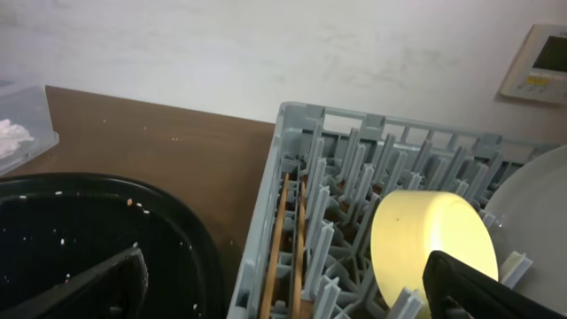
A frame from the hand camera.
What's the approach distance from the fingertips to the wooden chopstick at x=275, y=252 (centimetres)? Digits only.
15.6

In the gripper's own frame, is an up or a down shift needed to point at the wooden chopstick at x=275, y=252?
down

